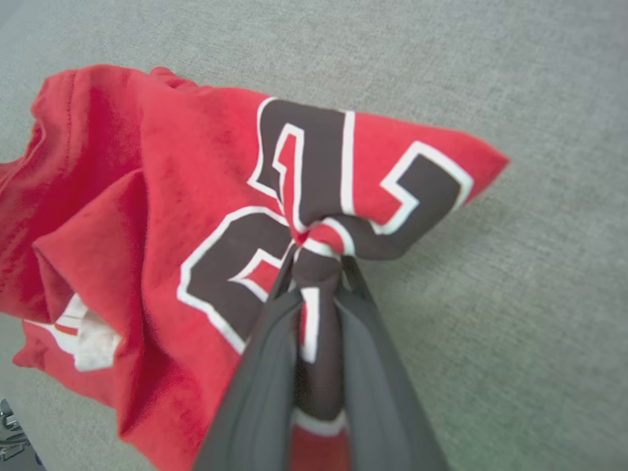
3D dist the spot at pixel [488, 325] to the spot at pixel [201, 148] (inches) = 4.7
the spot at pixel [85, 36] or the spot at pixel [587, 233] nearer camera = spot at pixel [587, 233]
the spot at pixel [246, 205] distance from lens (inches) = 4.4
the spot at pixel [534, 335] z-depth (inches) = 4.2
range the spot at pixel [587, 233] to the spot at pixel [246, 205] (inches) = 4.8
sensor-to-spot at pixel [488, 325] distance (inches) = 4.4
the spot at pixel [506, 440] depth (from camera) (inches) = 4.0
